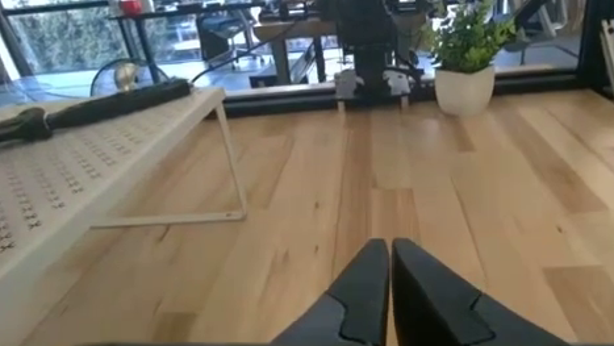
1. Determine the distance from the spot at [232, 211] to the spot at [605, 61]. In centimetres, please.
Approx. 60.7 centimetres
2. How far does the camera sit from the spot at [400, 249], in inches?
Approx. 3.8 inches
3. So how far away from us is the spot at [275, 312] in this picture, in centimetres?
Approx. 32.5 centimetres
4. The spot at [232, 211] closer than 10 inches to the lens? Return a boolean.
False
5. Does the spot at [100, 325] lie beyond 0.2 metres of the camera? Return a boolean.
True
